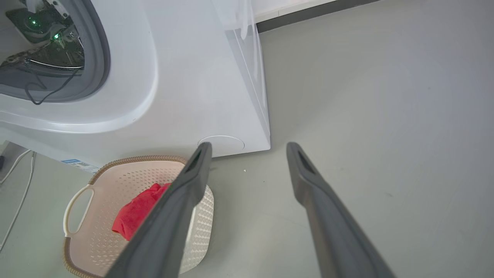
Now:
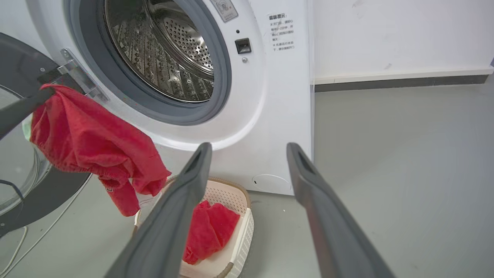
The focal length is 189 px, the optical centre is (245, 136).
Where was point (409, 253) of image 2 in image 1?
[377, 182]
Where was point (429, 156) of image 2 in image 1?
[386, 77]
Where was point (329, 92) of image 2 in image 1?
[275, 28]
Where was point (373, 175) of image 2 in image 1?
[331, 109]
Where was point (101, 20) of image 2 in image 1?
out of view
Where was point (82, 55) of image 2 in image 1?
out of view
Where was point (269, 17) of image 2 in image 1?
out of view
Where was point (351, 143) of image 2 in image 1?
[304, 80]
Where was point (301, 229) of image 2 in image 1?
[264, 187]
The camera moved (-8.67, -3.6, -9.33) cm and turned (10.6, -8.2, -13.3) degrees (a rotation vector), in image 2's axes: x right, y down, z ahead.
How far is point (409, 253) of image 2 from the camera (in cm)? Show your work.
Match in image 1: (377, 182)
Lens distortion: too large to triangulate
Depth by eye ≈ 44.0 cm
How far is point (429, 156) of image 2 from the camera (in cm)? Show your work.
Match in image 1: (386, 77)
Lens distortion: too large to triangulate
Depth by eye ≈ 59.3 cm
